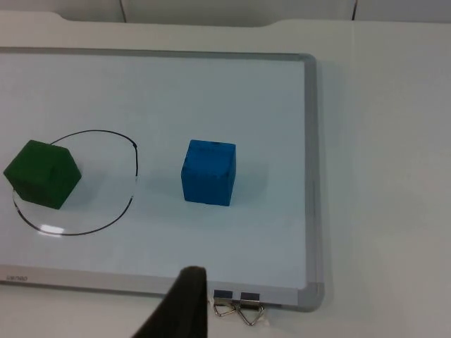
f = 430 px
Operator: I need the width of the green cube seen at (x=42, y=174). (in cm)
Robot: 6.6 cm
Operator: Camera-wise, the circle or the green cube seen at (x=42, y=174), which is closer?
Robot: the green cube
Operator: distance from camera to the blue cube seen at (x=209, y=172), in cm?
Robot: 42.7 cm
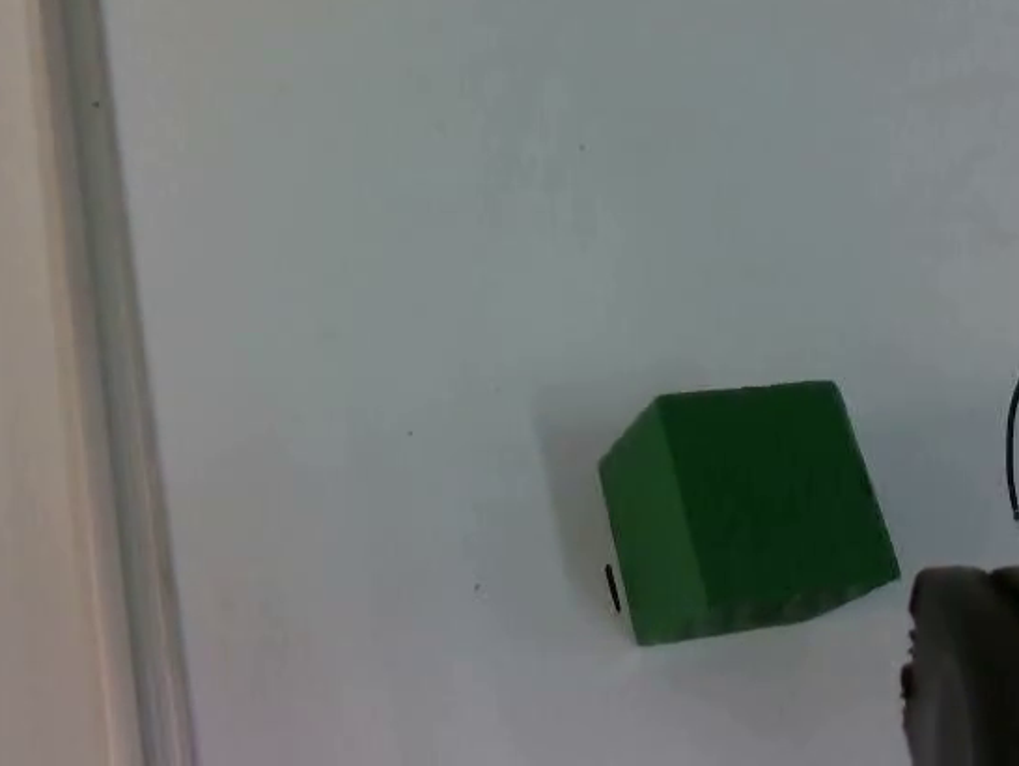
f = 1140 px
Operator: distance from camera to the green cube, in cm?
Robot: 26.7 cm
